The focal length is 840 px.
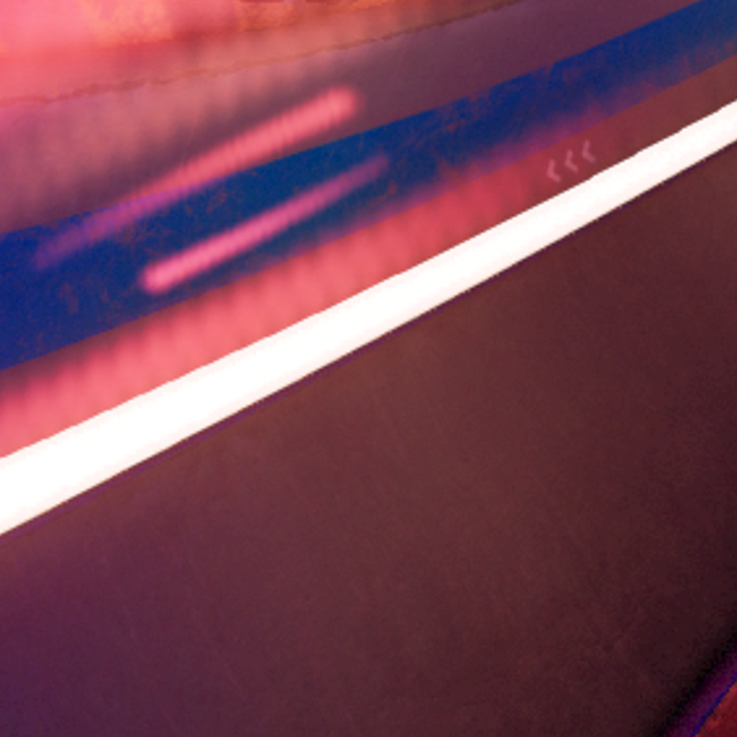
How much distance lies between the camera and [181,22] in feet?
28.3

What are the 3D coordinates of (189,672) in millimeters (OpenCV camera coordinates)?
(-2017, 3201, 9681)

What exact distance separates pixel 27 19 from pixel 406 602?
853 centimetres

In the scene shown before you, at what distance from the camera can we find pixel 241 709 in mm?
9909

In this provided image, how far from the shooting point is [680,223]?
17.2 metres

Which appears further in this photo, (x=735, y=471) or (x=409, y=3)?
(x=735, y=471)

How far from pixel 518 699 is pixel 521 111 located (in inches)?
359

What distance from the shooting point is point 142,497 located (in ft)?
32.7

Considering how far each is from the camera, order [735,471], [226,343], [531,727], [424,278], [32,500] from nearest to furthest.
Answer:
[32,500] → [226,343] → [531,727] → [424,278] → [735,471]

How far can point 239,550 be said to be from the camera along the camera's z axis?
34.7 feet

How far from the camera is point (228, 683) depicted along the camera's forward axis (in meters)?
9.91

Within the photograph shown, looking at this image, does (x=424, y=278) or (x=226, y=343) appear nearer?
(x=226, y=343)

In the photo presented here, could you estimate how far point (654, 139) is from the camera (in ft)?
56.1

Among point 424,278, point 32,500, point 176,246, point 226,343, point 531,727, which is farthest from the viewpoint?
point 424,278

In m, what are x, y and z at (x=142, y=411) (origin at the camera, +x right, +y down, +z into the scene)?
(-2.92, 0.51, 10.68)

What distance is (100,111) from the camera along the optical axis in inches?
317

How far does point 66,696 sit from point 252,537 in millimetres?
2819

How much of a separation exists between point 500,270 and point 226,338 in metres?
6.19

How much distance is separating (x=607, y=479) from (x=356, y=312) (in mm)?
4733

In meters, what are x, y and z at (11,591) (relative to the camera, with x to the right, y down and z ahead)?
(-3.67, 2.23, 8.66)

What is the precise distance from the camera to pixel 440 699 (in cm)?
1155

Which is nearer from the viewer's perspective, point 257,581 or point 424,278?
point 257,581

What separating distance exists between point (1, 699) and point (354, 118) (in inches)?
324
